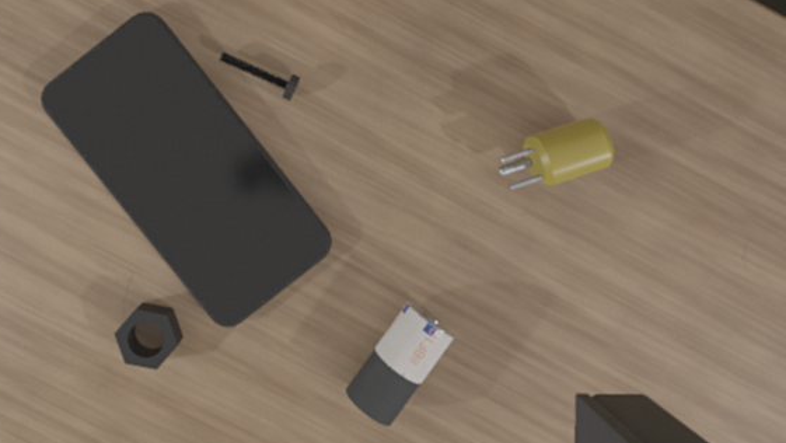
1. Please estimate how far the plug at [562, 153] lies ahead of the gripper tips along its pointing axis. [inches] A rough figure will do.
8 in or so.
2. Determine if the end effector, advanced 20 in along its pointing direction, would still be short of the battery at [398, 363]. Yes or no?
No.
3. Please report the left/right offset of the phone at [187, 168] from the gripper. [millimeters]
Roughly 52 mm left.
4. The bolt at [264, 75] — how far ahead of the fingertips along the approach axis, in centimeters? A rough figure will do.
About 22 cm, forward only.
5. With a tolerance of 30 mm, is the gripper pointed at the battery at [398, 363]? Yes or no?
No.
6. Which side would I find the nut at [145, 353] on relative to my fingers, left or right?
Hmm, left.
